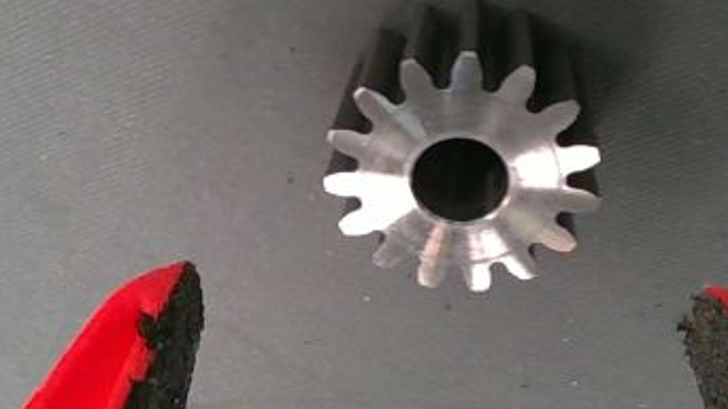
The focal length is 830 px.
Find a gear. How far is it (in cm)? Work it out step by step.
Pixel: (462, 180)
Endpoints: (330, 133), (600, 158)
Size in the image = sqrt((600 - 330)^2 + (158 - 133)^2) = 271 px
Physical size ≈ 3.9 cm
Distance = focal length * physical size / size in the image = 830 * 3.9 / 271 = 11.9 cm
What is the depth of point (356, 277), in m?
0.164
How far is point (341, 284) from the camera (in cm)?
16.5
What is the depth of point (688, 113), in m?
0.140
